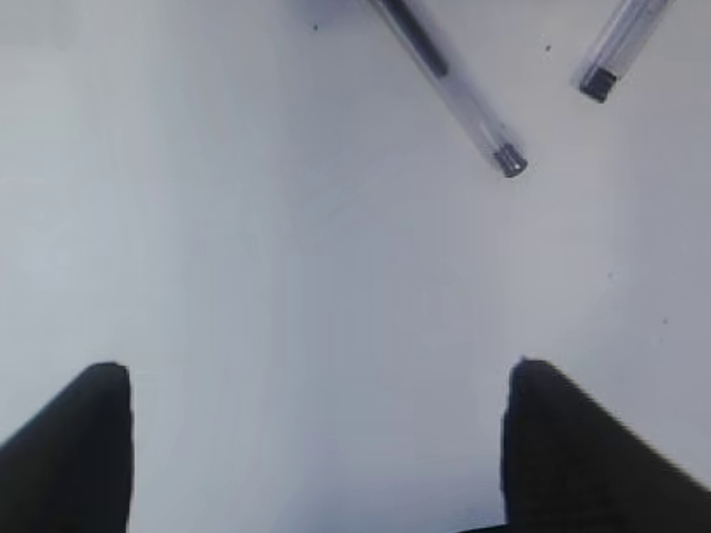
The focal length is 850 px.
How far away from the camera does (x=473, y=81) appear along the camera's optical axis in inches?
10.14

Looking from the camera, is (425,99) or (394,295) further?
(394,295)

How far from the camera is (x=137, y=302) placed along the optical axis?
0.257m

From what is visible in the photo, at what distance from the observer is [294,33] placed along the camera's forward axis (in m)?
0.240

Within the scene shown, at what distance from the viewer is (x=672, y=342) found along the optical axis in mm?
307

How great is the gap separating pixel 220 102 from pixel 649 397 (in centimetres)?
18.5

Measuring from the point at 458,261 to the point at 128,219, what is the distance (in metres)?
0.105

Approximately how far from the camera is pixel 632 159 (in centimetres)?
27.9

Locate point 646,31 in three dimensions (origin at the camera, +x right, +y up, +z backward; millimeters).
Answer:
(90, 73, -265)

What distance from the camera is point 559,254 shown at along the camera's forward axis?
28.5cm

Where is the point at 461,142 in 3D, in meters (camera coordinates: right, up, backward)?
(0.033, 0.039, -0.263)

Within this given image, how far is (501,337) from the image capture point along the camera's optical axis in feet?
0.953

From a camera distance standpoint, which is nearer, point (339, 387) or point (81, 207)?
point (81, 207)

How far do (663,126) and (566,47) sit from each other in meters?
0.044

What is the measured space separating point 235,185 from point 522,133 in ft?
0.299

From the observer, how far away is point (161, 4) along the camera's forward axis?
229 millimetres

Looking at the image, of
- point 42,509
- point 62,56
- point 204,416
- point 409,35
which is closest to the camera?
point 42,509

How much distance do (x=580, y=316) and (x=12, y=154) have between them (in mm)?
189

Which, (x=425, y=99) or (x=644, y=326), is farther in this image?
(x=644, y=326)

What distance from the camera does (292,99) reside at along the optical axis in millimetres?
246

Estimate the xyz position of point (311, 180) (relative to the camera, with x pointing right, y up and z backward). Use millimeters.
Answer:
(-13, 26, -256)

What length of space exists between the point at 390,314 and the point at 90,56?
0.123 m

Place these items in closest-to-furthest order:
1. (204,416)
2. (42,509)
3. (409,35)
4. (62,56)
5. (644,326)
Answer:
(42,509) → (62,56) → (409,35) → (204,416) → (644,326)
